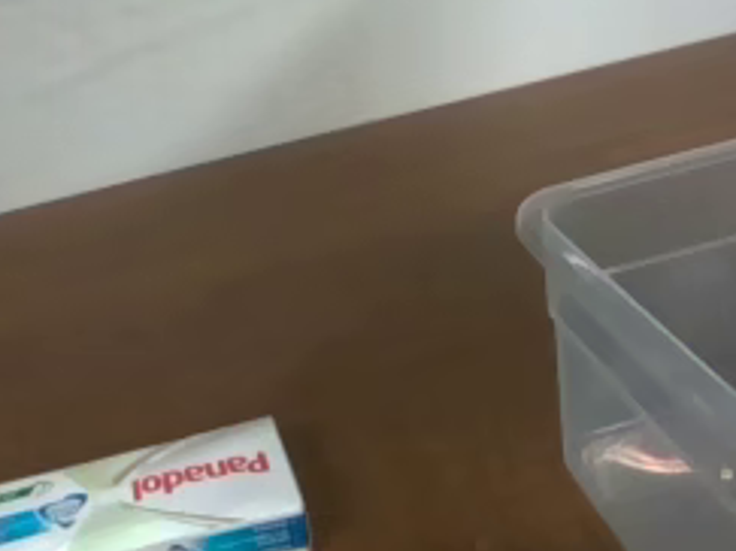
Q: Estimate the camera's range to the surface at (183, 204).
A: Estimated at 58.6 centimetres.
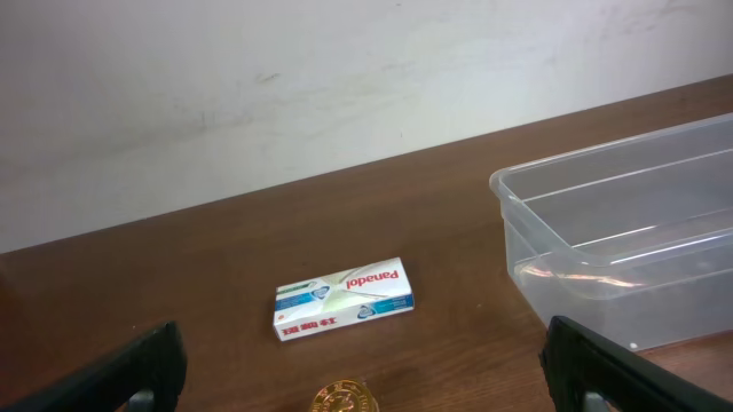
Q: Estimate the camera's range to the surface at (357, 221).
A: Estimated at 48.5 centimetres.
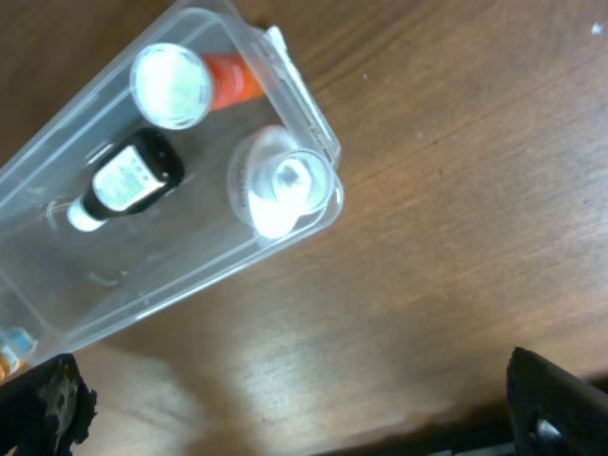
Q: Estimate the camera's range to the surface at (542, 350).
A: Estimated at 33.7 centimetres.
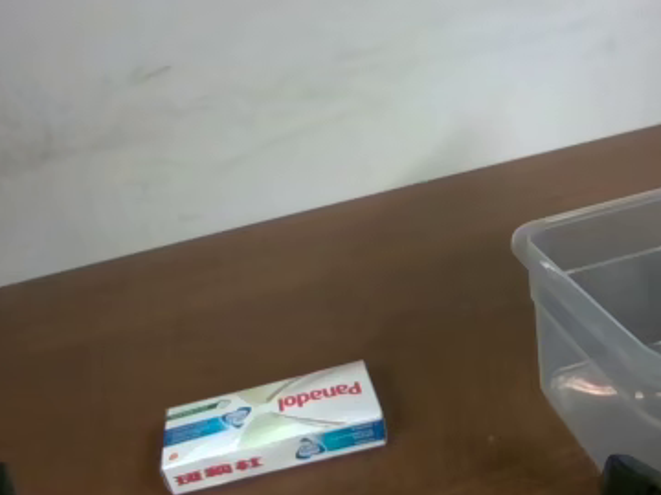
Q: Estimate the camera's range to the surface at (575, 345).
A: Estimated at 26.3 centimetres.
